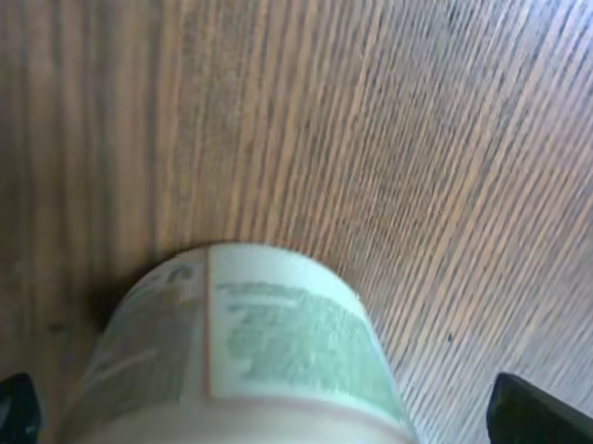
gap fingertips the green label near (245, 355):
0.036 meters
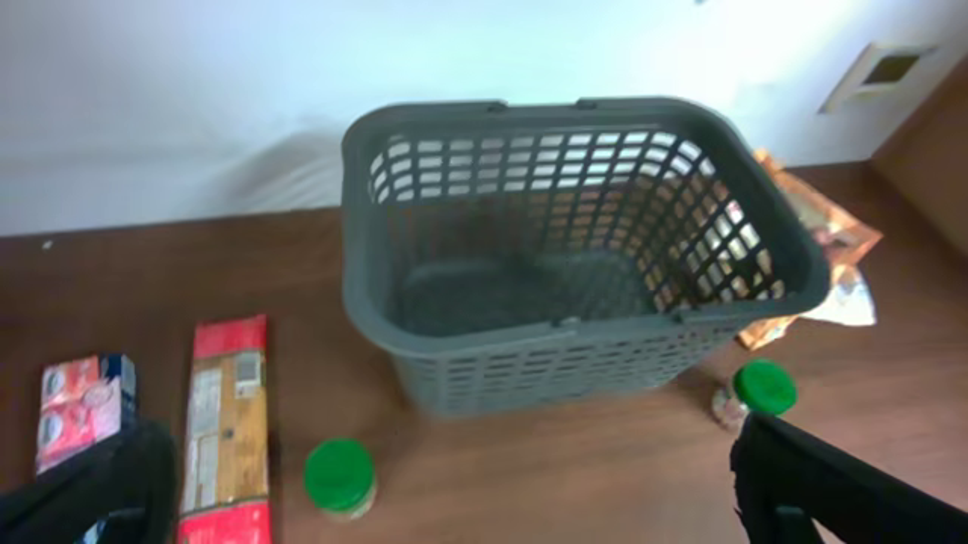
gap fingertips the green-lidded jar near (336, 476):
0.445 meters
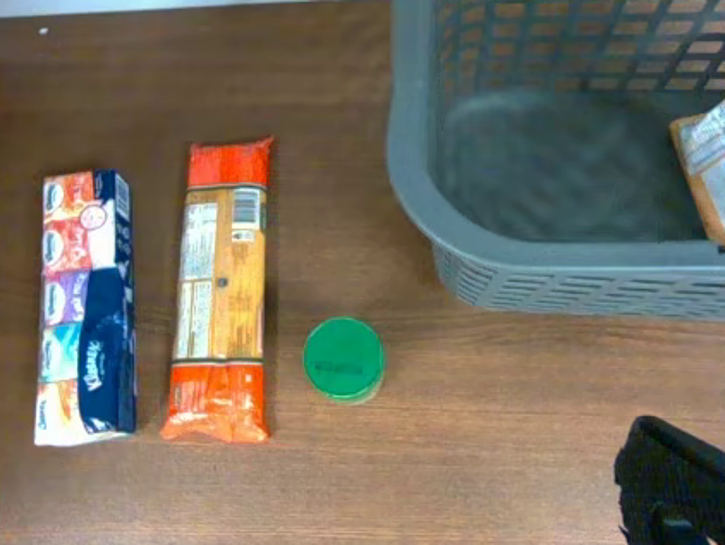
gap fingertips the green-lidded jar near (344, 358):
0.359 meters
